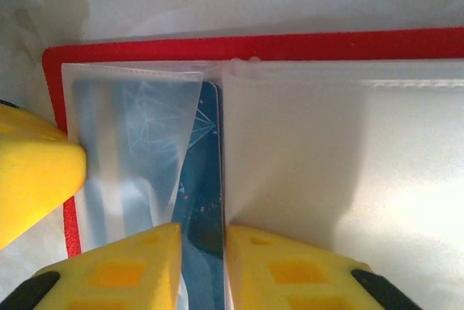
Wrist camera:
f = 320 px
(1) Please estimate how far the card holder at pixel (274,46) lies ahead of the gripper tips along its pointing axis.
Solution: 0.3 in or so.
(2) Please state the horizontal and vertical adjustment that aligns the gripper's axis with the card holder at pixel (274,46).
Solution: Go 0.6 in right and 2.2 in up.
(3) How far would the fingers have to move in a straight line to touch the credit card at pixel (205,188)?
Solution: Close to 0.6 in.
